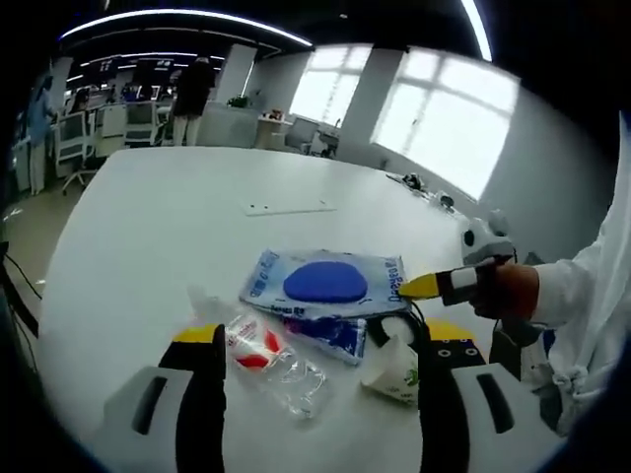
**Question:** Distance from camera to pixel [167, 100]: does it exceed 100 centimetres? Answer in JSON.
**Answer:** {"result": true}

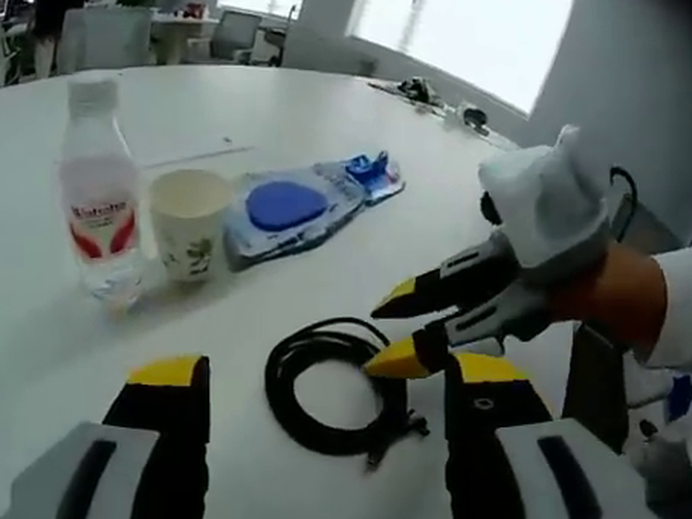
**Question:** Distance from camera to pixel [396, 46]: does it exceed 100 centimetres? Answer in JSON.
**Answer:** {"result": true}

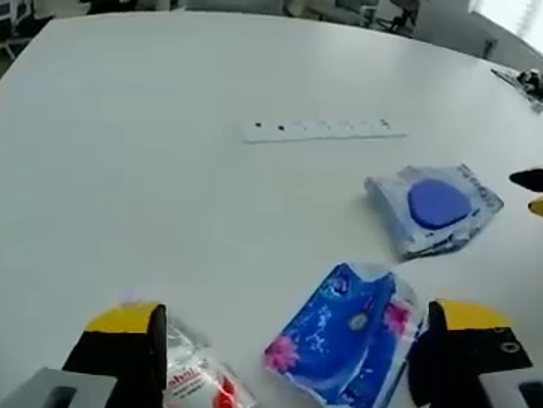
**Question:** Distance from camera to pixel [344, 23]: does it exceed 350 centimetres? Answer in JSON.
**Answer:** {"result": false}

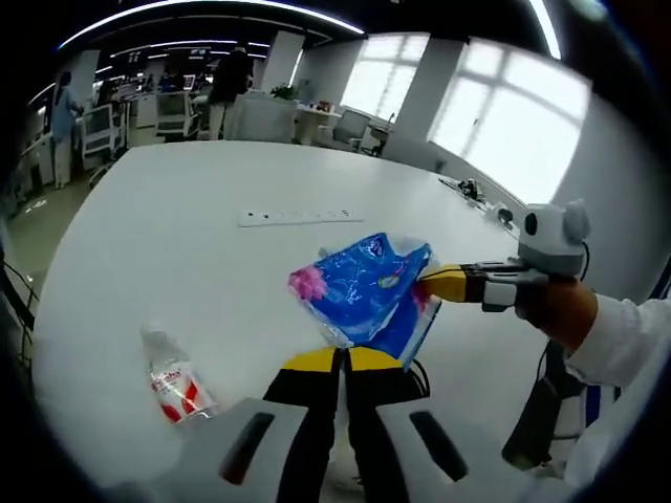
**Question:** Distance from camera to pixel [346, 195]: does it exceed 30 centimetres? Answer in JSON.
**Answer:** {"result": true}

